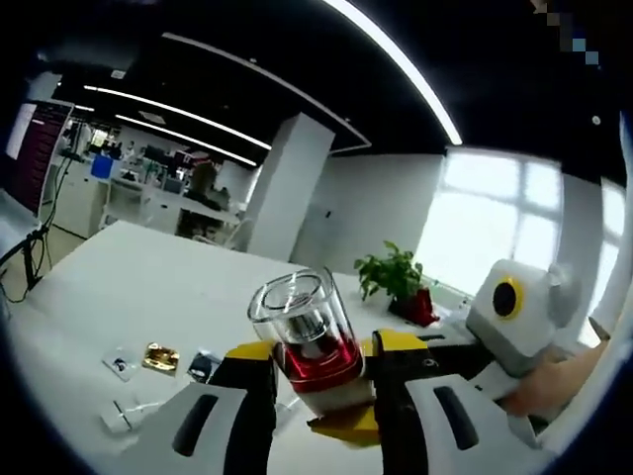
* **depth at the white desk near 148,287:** 412 millimetres
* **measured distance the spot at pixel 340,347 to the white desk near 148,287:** 583 millimetres
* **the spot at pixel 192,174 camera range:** 3629 millimetres
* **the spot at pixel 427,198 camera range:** 2523 millimetres
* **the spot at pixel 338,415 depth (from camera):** 83 millimetres
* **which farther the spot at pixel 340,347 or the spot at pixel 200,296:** The spot at pixel 200,296
